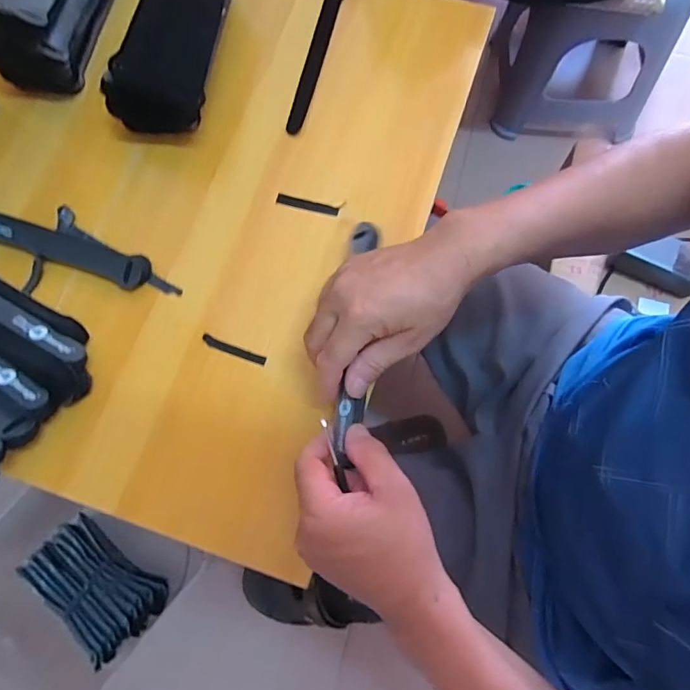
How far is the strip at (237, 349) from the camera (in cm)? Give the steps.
Edge pixels: (201, 337), (266, 363)
True size ≈ 6.1 cm
Size in pixels = sqrt((266 - 201)^2 + (363 - 337)^2) = 70 px
Focal length ≈ 470 px
Distance = focal length * true size / size in pixels = 470 * 6.1 / 70 = 41.0 cm
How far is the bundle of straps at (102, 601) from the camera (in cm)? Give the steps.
Edge pixels: (48, 539), (141, 635)
True size ≈ 21.8 cm
Size in pixels = sqrt((141 - 48)^2 + (635 - 539)^2) = 134 px
Distance = focal length * true size / size in pixels = 470 * 21.8 / 134 = 76.5 cm
